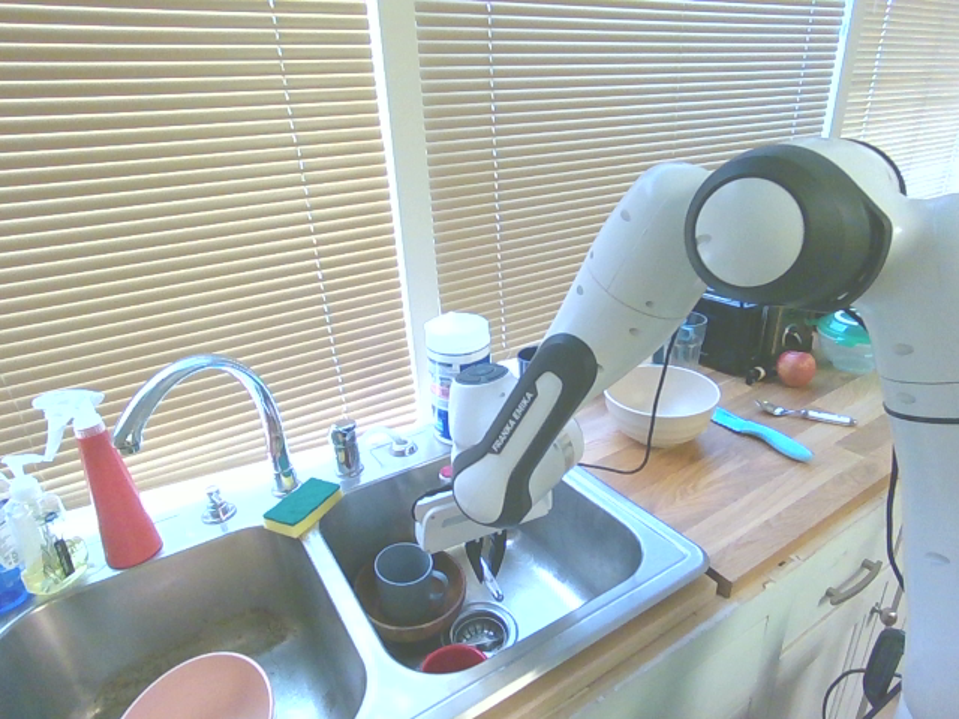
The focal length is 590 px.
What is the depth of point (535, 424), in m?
0.567
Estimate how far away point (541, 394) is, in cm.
55.5
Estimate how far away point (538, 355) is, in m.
0.551
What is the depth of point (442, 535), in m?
0.794
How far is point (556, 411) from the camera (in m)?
0.550
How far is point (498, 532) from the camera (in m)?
0.845
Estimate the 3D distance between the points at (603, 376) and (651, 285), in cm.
9.6
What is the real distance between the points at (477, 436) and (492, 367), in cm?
8.9
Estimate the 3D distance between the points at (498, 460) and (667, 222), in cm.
28.3
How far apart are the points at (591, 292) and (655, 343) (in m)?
0.077
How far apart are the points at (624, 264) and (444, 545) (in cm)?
48.4
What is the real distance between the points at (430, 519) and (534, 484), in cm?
20.3
